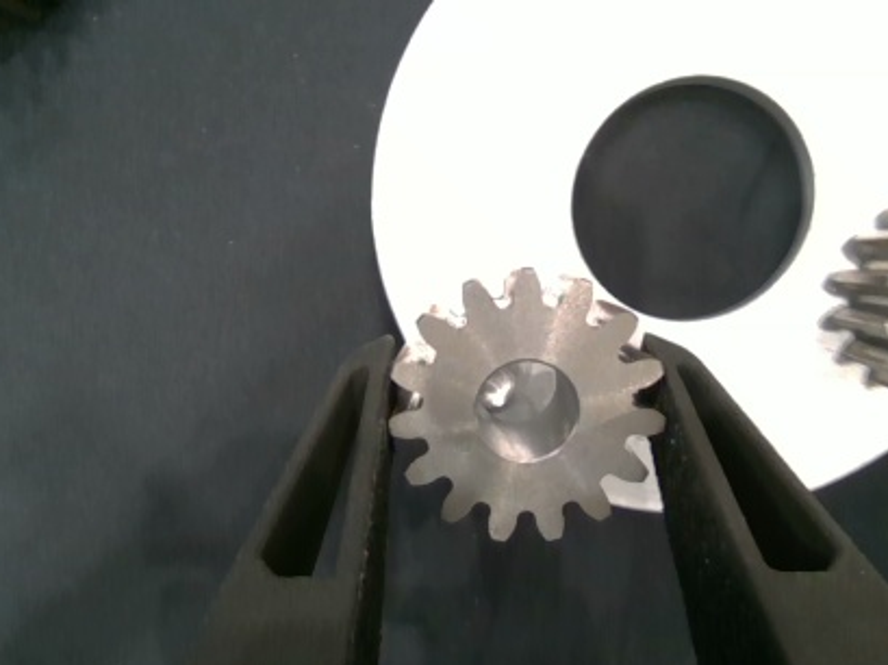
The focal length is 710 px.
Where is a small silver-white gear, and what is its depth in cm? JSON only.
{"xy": [524, 372], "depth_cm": 11.1}
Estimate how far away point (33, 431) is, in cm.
18.9
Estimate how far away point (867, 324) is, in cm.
13.4
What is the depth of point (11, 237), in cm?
18.0
